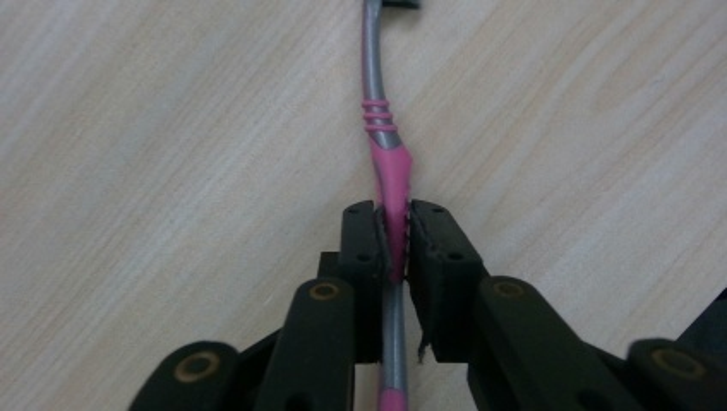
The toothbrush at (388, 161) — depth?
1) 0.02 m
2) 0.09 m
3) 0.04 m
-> 2
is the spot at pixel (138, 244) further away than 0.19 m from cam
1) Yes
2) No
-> 2
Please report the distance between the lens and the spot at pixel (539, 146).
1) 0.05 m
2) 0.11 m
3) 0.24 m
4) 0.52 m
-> 2
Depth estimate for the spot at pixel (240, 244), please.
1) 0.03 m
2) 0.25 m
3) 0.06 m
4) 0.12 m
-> 4
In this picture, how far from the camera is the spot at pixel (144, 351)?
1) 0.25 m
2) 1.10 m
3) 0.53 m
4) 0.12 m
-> 4
